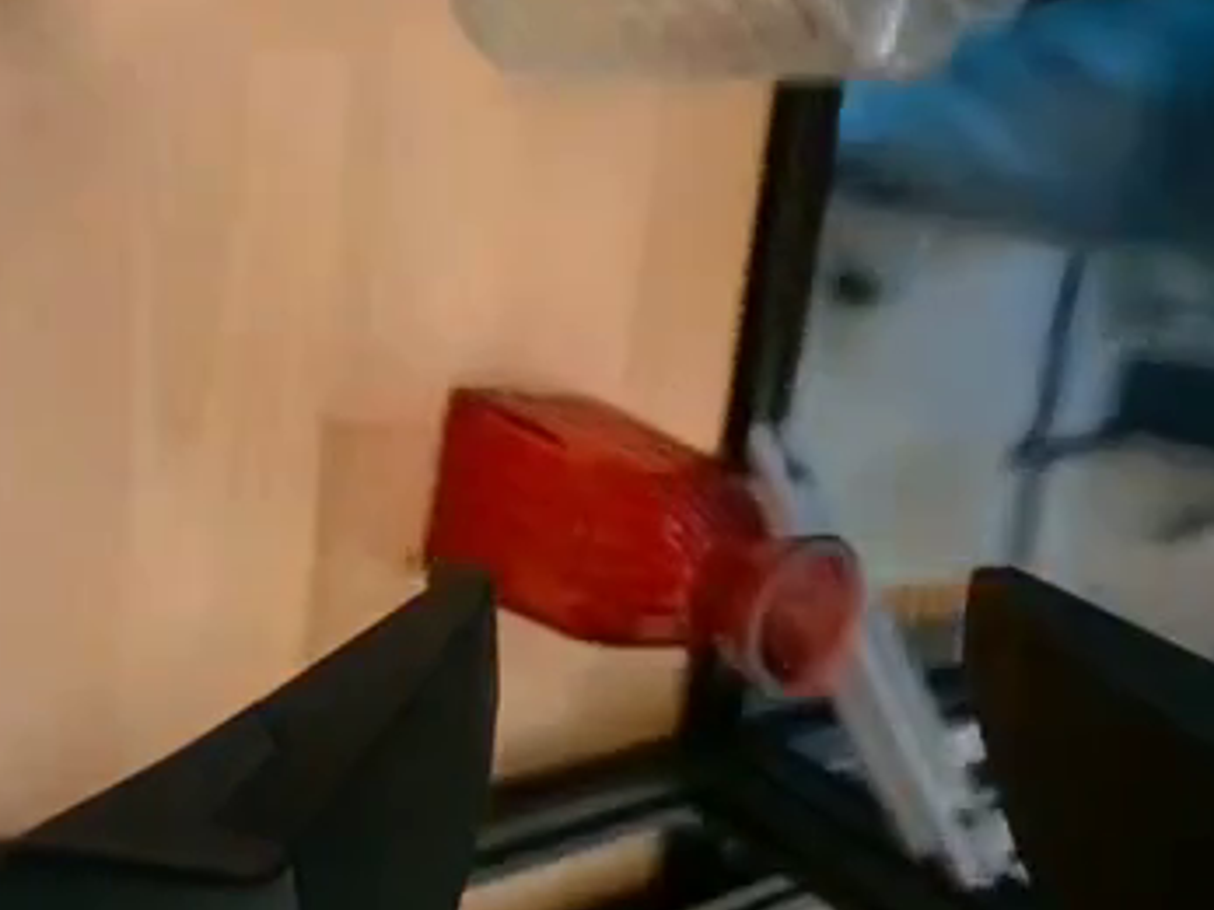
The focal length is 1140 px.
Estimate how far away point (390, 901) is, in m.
0.073
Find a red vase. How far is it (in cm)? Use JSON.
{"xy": [610, 526], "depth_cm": 27.4}
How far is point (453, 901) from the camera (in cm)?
9.0
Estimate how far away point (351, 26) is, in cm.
27.3
